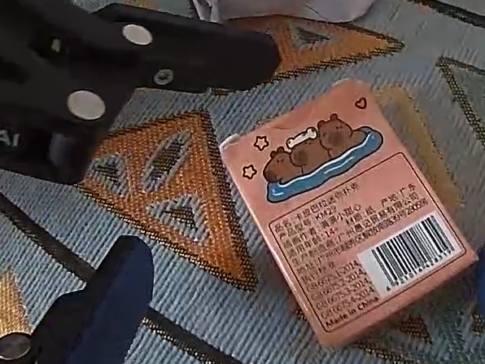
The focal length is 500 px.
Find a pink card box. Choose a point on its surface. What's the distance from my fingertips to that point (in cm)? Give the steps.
Where the fingertips would meet: at (312, 245), depth ≈ 12.9 cm
Pink card box: at (345, 209), depth ≈ 11.3 cm
Forward = object depth - fingertip depth = 11.3 - 12.9 = -1.6 cm
Right of the fingertips ≈ 0.7 cm
Down from the fingertips ≈ -1.3 cm
Straight-line distance = sqrt(forward^2 + right^2 + down^2) = sqrt((-1.6)^2 + 0.7^2 + (-1.3)^2) = 2.2 cm
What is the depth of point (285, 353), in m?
0.115
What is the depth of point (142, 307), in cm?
10.2
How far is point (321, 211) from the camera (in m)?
0.113
